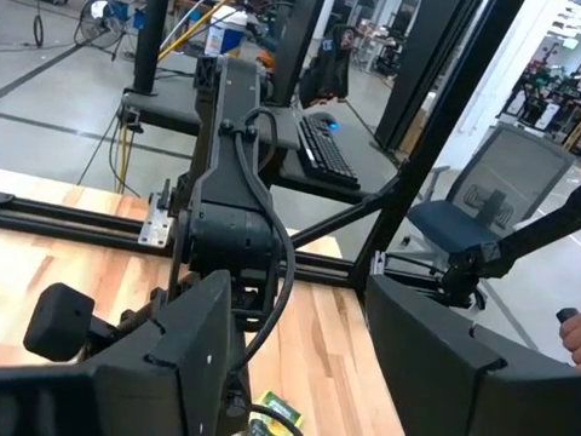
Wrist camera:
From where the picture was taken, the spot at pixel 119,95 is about 136.8 in away.
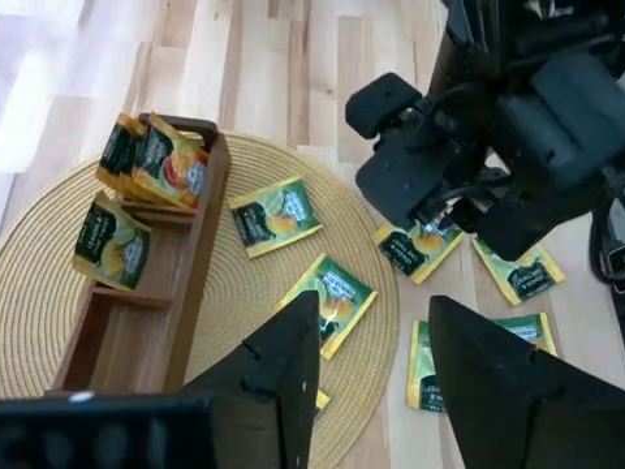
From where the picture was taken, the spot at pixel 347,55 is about 19.8 in away.
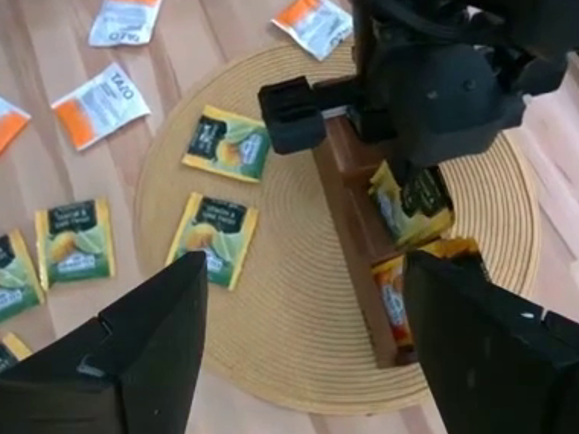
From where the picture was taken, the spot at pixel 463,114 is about 9.7 in away.
